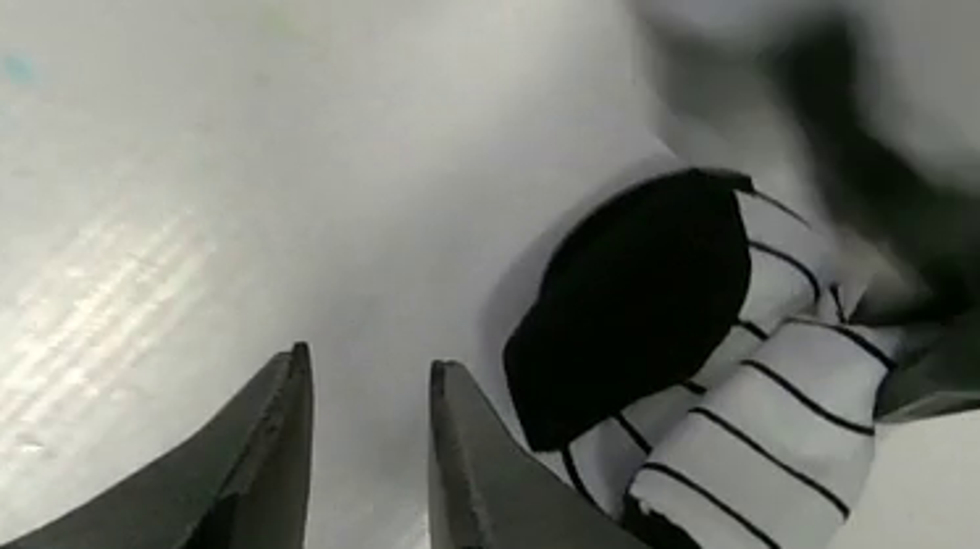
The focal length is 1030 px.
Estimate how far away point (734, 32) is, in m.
0.071
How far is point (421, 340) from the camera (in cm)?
23.2
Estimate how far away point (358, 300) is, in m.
0.230
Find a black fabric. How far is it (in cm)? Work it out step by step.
Location: (645, 285)
Edges: (504, 368), (744, 236)
Span in pixels = sqrt((744 - 504)**2 + (368 - 236)**2) = 274 px
Real span ~ 6.1 cm
Depth = focal length * real span / span in pixels = 1030 * 6.1 / 274 = 22.9 cm
